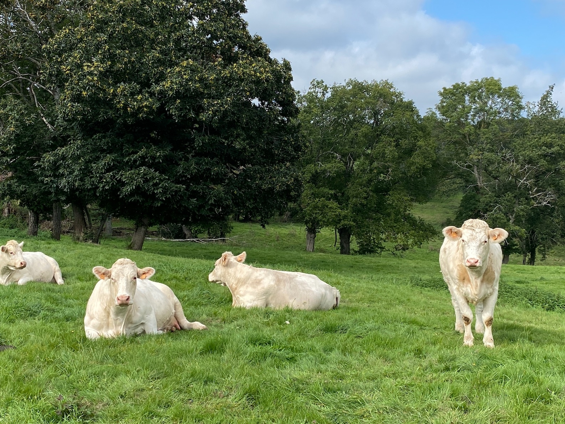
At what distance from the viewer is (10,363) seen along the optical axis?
17.0 feet

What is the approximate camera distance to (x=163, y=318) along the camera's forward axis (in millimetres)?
7197

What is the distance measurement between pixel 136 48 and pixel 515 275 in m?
21.2

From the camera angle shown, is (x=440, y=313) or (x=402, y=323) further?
(x=440, y=313)

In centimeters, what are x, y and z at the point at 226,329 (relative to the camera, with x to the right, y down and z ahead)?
(-88, 185, 743)

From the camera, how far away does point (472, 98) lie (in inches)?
1513

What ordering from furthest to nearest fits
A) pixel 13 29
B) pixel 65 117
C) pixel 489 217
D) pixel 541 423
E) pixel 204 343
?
pixel 489 217, pixel 13 29, pixel 65 117, pixel 204 343, pixel 541 423

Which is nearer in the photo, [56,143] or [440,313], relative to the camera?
[440,313]

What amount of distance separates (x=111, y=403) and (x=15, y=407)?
81 cm

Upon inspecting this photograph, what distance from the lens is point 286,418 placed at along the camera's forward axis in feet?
13.9

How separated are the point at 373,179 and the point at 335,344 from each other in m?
25.0

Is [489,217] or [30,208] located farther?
[489,217]

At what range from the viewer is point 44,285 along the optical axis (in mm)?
10209

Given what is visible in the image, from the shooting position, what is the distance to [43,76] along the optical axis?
19.6 metres

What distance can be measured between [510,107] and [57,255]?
35.8m

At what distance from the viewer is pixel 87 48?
1787cm

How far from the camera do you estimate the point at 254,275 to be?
9649 mm

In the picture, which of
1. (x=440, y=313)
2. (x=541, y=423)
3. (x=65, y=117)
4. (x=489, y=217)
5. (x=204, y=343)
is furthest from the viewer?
(x=489, y=217)

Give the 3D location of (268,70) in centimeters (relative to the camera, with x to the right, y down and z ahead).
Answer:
(-55, -564, 1889)

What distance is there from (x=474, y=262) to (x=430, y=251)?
40281mm

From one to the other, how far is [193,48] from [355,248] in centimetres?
2666

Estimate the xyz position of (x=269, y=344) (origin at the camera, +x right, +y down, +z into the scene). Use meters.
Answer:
(-0.18, 1.85, 6.58)

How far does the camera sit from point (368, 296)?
41.8 feet
